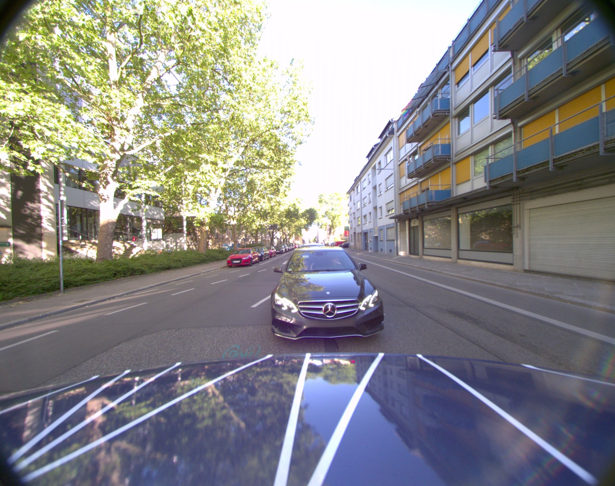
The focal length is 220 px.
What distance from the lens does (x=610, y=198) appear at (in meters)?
6.27

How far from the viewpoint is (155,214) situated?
30.0 meters

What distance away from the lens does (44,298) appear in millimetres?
7015

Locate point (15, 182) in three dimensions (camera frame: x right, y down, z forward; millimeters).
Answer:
(-16683, -3597, 12301)

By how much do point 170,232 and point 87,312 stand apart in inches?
1782

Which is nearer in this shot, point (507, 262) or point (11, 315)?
point (11, 315)

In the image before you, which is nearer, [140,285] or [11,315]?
[11,315]

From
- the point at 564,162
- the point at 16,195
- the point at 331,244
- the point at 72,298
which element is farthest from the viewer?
the point at 331,244

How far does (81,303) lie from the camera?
691 cm

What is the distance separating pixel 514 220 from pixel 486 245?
30.8 feet

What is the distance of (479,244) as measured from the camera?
16.8m

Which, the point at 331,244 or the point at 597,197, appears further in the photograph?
the point at 331,244

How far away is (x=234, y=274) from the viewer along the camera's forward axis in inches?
511

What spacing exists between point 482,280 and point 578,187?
13.3 feet

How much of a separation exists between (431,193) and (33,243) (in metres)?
24.2

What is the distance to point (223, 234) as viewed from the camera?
5978 cm

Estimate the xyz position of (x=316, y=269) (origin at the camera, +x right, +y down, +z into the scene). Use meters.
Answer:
(0.24, 0.71, 6.42)

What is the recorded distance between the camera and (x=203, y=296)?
742cm

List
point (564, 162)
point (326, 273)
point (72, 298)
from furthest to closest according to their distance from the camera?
point (72, 298)
point (564, 162)
point (326, 273)

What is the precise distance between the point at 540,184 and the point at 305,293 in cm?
1027

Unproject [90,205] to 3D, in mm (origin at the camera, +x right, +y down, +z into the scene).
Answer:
(-21409, -3956, 21196)

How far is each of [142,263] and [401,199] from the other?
2091cm

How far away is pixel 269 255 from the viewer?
77.6 ft
